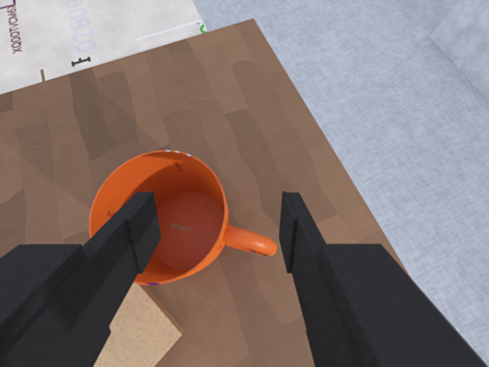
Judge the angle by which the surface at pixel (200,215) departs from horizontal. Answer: 0°
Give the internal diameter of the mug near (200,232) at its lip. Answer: 2.9 inches
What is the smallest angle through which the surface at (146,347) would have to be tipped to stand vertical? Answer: 90°
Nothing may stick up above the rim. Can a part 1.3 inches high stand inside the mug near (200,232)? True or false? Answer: True
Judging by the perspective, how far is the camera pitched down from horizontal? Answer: 71°
